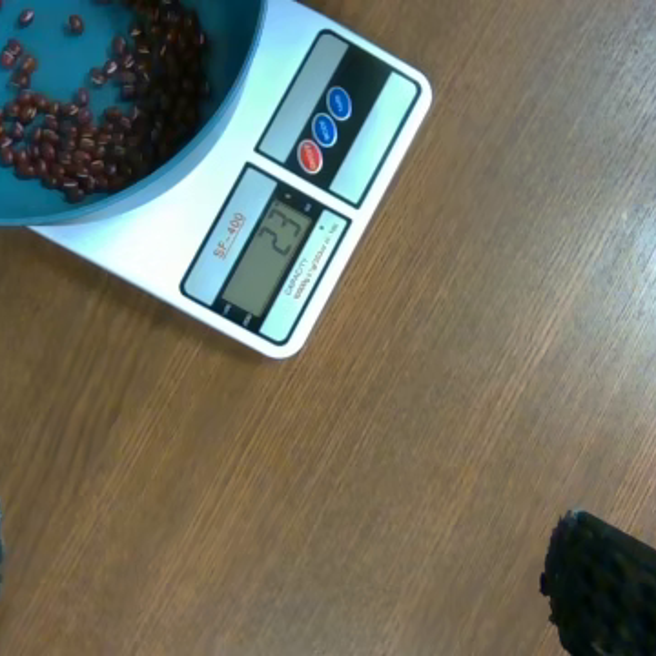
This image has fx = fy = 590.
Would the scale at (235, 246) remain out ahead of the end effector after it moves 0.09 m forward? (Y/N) Y
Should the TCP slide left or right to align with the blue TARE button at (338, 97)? right
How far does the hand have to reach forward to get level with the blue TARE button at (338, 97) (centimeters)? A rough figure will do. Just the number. 23
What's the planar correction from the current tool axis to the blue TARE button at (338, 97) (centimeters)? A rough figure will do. 3 to the right, then 5 up
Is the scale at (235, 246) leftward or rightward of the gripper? left
